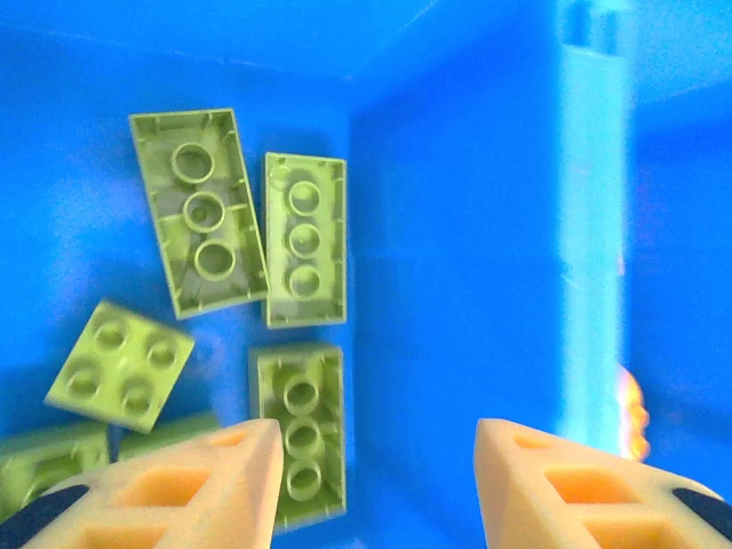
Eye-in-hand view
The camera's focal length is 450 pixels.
### To drag a cursor across this photo from the lime green lego seen at column 189, row 151 to the lime green brick seen at column 303, row 185, which way would you move the mouse, right or left?
1) right
2) left
1)

### Suppose someone exchanges the positions of the lime green brick seen at column 303, row 185 and the lime green lego seen at column 189, row 151; where would the lime green brick seen at column 303, row 185 sit relative to the lime green lego seen at column 189, row 151 in the photo, left or right?
1) right
2) left
2)

